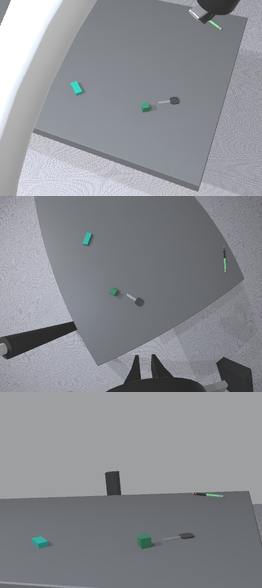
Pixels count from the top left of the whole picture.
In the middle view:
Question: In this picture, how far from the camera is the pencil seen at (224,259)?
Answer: Somewhere near 44.4 centimetres.

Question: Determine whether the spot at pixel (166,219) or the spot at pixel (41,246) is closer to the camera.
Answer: The spot at pixel (166,219) is nearer.

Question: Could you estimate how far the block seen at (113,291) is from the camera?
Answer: Estimated at 39.8 centimetres.

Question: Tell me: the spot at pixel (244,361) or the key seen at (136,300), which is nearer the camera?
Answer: The key seen at (136,300) is closest.

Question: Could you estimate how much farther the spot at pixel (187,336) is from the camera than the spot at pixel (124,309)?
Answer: The spot at pixel (187,336) is 90.5 centimetres farther back.

